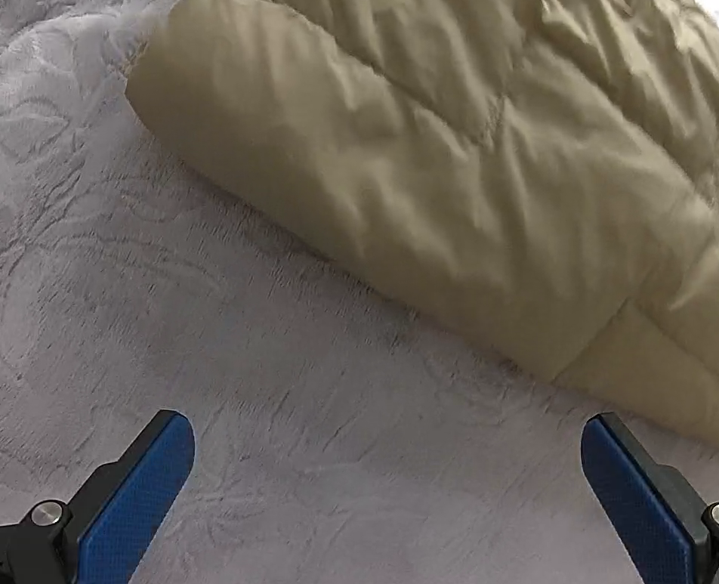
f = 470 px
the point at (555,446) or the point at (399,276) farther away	the point at (555,446)
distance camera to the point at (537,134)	5.6 inches
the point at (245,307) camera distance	6.3 inches
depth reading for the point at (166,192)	6.1 inches
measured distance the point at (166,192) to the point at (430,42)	4.1 inches
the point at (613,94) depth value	5.9 inches
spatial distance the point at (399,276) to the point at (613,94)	4.4 inches
